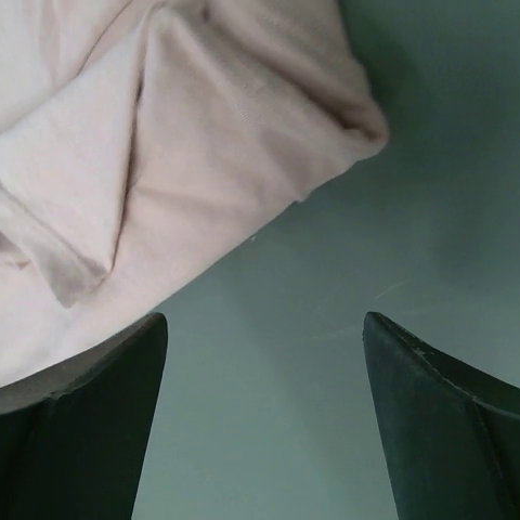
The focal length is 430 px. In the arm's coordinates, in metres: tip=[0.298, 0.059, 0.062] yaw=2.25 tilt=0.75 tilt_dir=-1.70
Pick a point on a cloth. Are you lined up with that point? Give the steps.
Cloth: pixel (117, 140)
Where the gripper would land if it went straight down: (325, 276)
Offset right in the image ≈ -0.094 m
Offset up in the image ≈ 0.055 m
Image right, in the arm's axes = (cos(yaw), sin(yaw)) = (cos(2.25), sin(2.25)) = (-0.628, 0.778)
Image up, in the arm's axes = (-sin(yaw), cos(yaw)) = (-0.778, -0.628)
Move = offset right * image right + offset up * image up = -0.094 * (-0.628, 0.778) + 0.055 * (-0.778, -0.628) = (0.016, -0.108) m
Goal = tip + move = (0.298, 0.059) + (0.016, -0.108) = (0.314, -0.049) m
Length of the move = sqrt(0.016^2 + (-0.108)^2) = 0.109 m
Lined up (within 0.02 m)? 0.109 >= 0.02, so no
